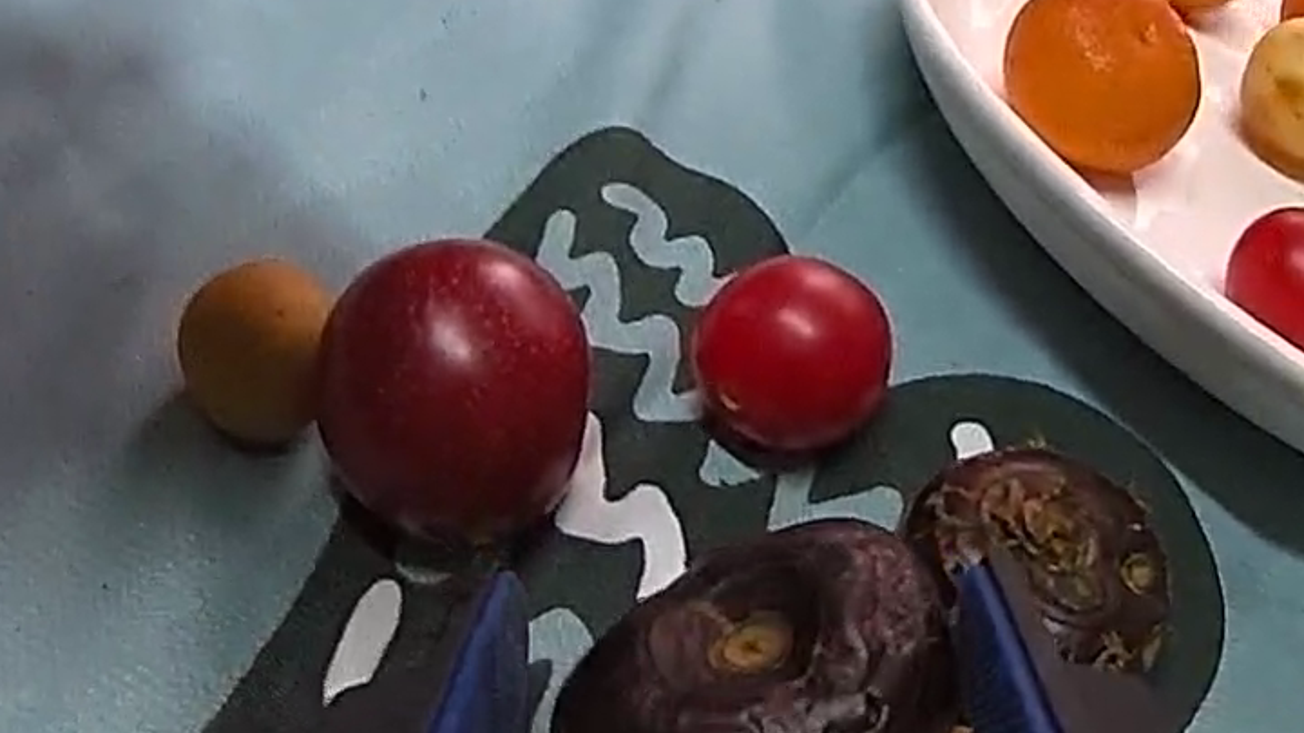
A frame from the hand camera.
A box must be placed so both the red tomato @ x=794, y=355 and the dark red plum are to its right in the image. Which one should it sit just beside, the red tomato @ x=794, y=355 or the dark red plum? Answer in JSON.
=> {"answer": "the dark red plum"}
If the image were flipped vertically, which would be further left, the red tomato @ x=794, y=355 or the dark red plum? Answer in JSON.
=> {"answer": "the dark red plum"}
